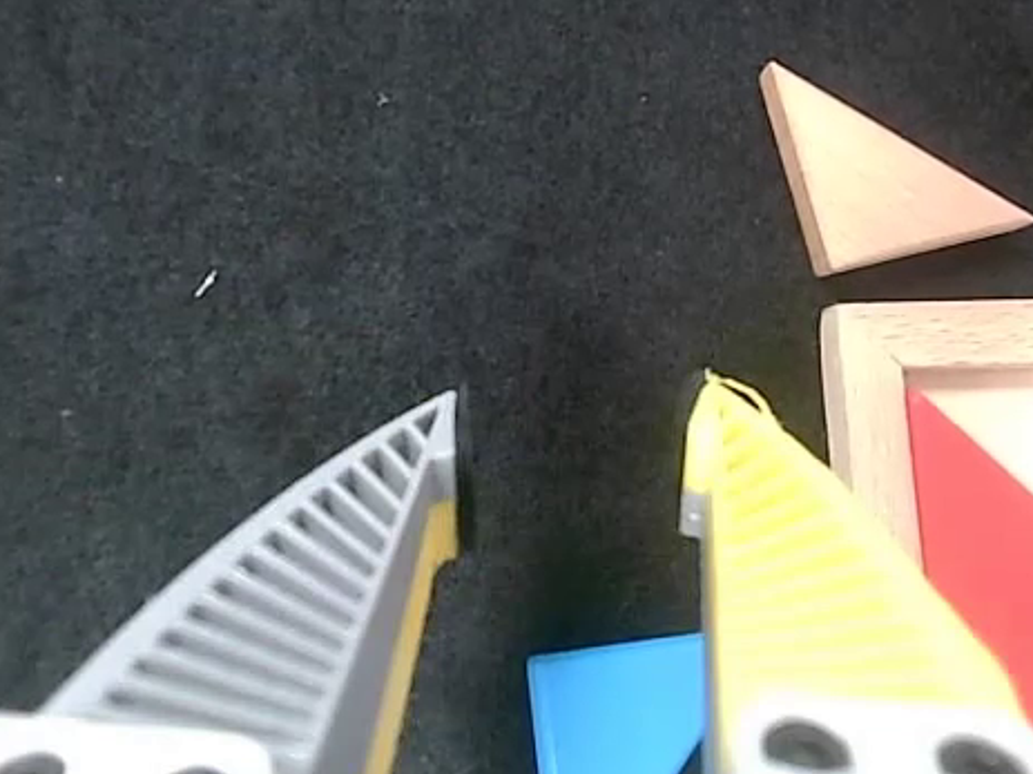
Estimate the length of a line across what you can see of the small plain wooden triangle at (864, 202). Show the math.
Real size ≈ 2.5 cm
Endpoints: (821, 275), (902, 139)
Size in pixels = √((902 − 821)² + (275 − 139)²) = 158 px
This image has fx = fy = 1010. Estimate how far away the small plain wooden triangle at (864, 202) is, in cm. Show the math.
Depth = focal length × real size / size in pixels = 1010 × 2.5 / 158 = 16.0 cm
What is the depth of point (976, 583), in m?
0.135
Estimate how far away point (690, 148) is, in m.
0.164
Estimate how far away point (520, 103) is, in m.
0.164
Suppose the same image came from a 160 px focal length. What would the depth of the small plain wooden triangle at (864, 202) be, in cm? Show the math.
Depth = focal length × real size / size in pixels = 160 × 2.5 / 158 = 2.5 cm
